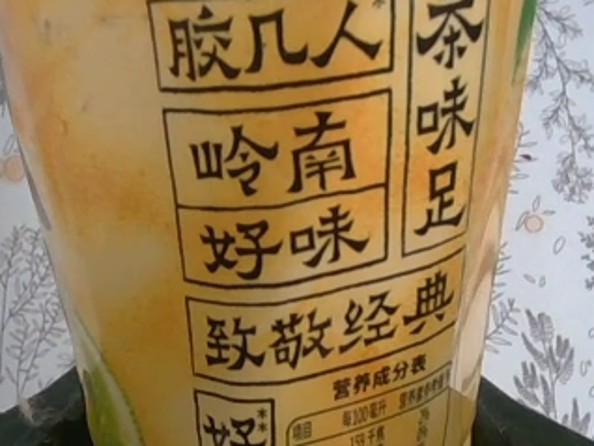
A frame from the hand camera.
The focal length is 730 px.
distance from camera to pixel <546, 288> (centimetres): 32.2
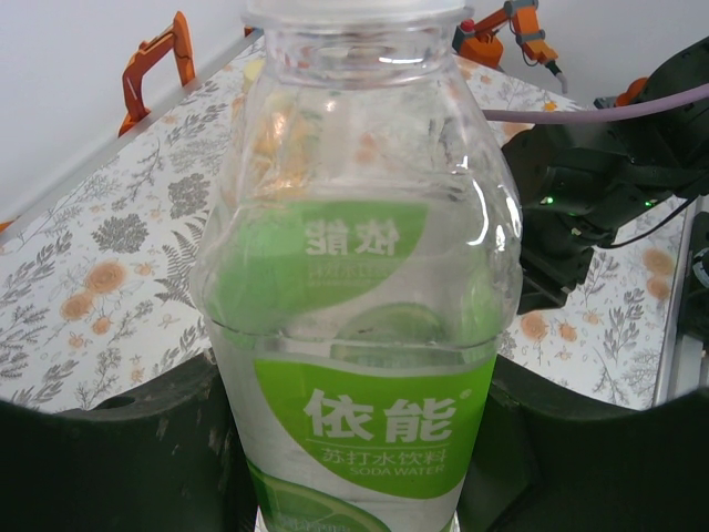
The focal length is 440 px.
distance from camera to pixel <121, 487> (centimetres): 5.3
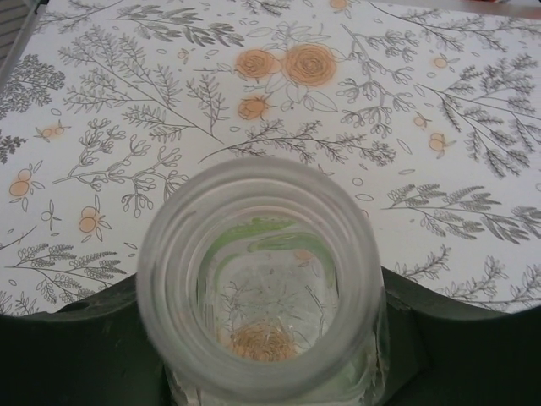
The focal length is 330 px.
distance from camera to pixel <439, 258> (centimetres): 19.9
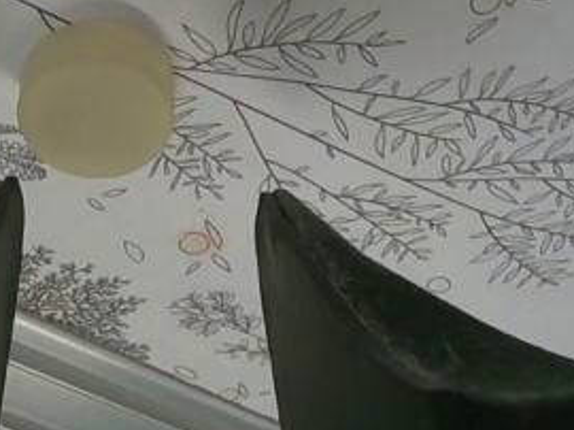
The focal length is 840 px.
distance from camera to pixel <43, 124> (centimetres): 15.0
